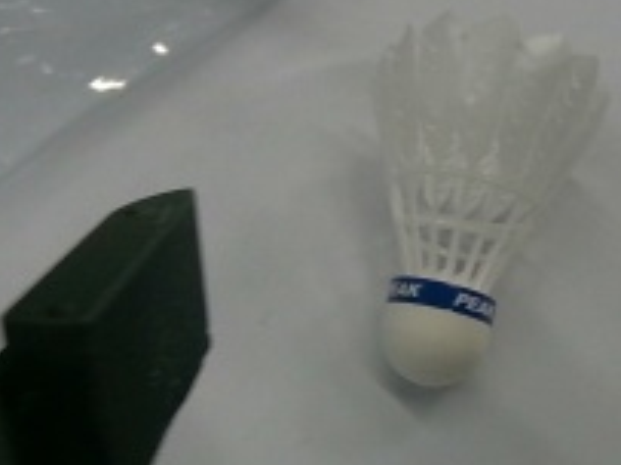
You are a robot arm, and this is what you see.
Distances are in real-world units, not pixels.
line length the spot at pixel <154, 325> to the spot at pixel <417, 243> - 8.8cm
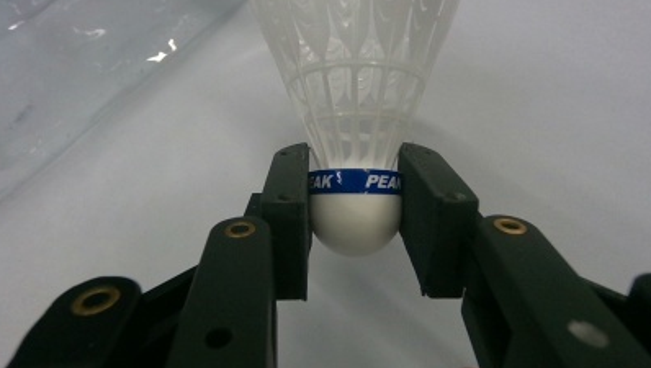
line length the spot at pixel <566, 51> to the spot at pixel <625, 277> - 10.0cm
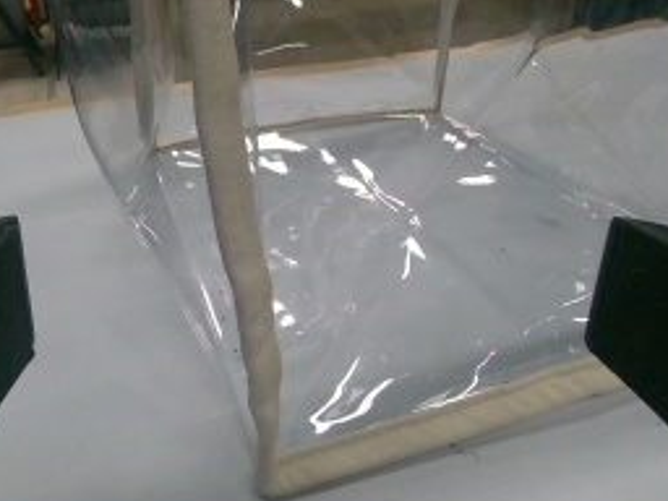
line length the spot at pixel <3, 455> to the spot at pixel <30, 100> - 311.0cm
